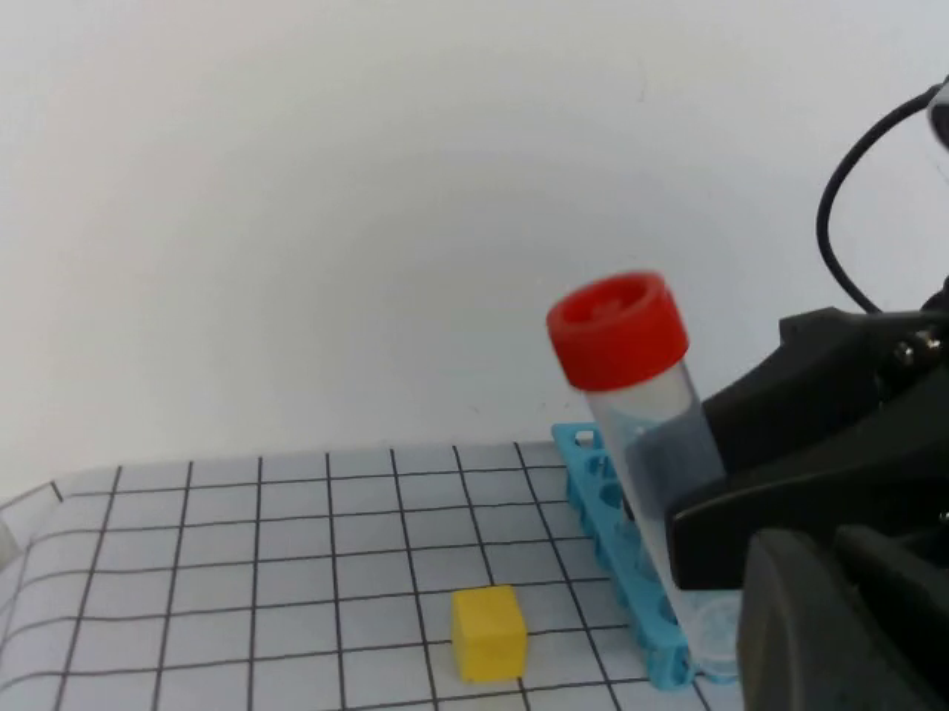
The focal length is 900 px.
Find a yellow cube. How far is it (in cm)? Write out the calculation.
Position in the image: (490, 630)
Endpoints: (489, 587), (489, 680)
Span in the image = 680 − 587 = 93 px
True span ≈ 5.2 cm
Distance = focal length × true span ÷ span in the image = 900 × 5.2 ÷ 93 = 50.3 cm
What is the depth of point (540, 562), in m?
0.622
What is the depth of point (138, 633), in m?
0.543
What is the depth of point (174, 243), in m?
0.618
